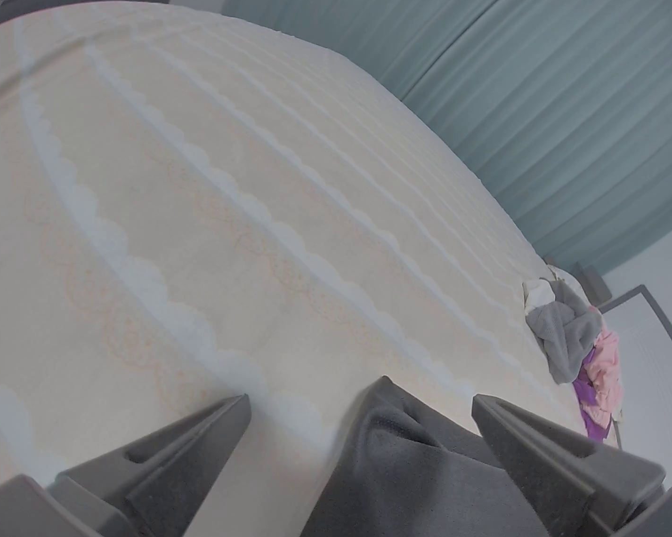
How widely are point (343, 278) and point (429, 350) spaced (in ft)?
0.265

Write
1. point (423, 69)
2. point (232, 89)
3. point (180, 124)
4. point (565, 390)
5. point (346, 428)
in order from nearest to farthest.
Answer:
point (346, 428) → point (180, 124) → point (232, 89) → point (565, 390) → point (423, 69)

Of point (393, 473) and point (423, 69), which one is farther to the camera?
point (423, 69)

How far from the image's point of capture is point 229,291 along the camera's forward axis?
0.363ft

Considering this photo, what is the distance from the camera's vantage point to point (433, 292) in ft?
0.666

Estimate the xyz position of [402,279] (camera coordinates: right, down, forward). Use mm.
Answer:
(53, 9, 188)

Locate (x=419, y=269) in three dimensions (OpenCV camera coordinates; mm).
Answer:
(75, 1, 211)

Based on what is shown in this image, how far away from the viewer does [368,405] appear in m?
0.110

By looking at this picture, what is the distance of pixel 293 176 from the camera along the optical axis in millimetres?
185

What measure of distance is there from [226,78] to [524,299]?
56.3 cm

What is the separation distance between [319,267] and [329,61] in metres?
0.810

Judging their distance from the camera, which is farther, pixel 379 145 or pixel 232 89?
pixel 379 145

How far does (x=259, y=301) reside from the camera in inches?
4.57

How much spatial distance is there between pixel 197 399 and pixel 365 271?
125mm

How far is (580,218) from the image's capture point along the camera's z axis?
1.024 metres

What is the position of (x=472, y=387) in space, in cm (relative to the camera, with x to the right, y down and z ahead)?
(10.8, 9.5, 16.4)

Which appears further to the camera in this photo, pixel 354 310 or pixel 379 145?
pixel 379 145

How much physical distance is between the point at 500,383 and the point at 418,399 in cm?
12.9

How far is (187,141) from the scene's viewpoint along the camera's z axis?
0.477 ft

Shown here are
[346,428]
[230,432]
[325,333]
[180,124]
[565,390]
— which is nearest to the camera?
[230,432]

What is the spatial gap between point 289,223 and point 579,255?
1.864 meters

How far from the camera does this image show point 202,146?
0.151 meters

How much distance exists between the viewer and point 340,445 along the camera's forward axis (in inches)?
3.74
